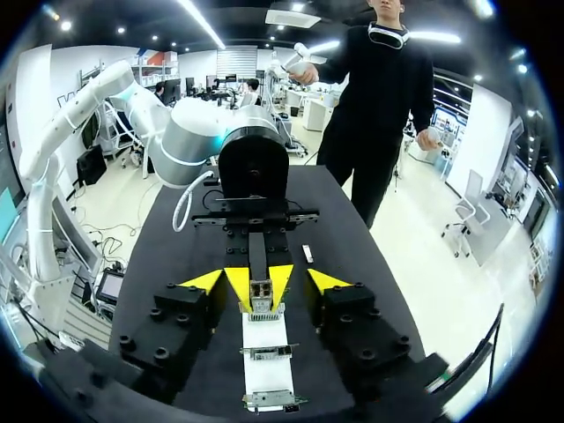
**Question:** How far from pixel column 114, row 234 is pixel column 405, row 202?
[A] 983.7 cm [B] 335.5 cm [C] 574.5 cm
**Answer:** B

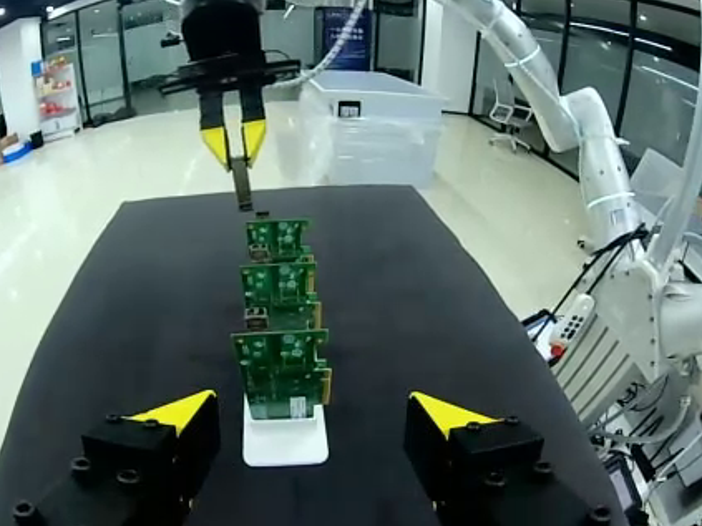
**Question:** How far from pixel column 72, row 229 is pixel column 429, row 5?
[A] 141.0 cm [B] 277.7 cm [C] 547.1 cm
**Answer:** C

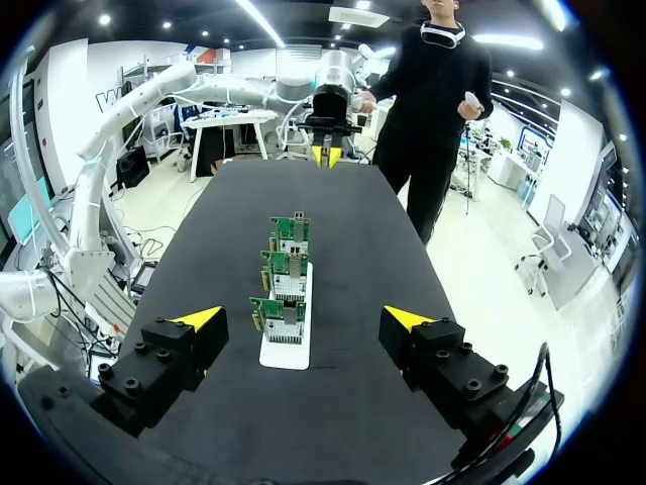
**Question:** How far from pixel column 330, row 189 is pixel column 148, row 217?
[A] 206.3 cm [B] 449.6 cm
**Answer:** A

